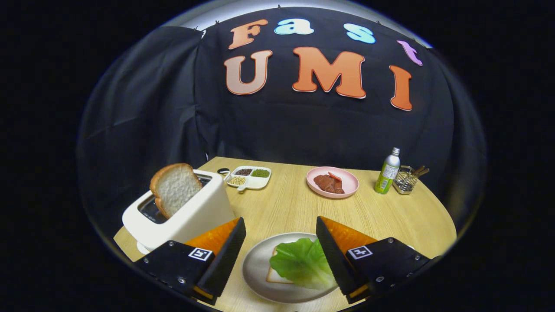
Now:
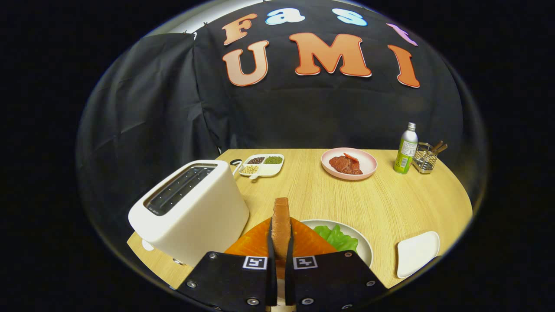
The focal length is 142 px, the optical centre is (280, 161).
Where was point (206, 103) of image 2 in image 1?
[199, 106]
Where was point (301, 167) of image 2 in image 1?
[286, 182]
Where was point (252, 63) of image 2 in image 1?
[251, 73]
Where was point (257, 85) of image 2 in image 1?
[253, 96]
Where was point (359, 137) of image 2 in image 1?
[344, 156]
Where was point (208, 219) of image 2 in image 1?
[203, 229]
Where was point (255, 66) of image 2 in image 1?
[254, 76]
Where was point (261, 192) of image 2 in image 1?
[247, 203]
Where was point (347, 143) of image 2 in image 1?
[332, 162]
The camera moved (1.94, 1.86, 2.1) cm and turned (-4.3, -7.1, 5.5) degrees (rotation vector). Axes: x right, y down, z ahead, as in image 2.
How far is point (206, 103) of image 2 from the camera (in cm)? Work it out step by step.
Same point in image 1: (199, 106)
Lens distortion: too large to triangulate
Depth ≈ 76.1 cm
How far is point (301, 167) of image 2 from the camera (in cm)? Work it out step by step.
Same point in image 1: (286, 182)
Lens distortion: small
Corrected for the turn = (286, 182) rotated by (4.3, 7.1, -5.5) degrees = (305, 170)
Disparity in x = 305 − 301 = 4 px, too small to triangulate
Depth ≈ 50.6 cm
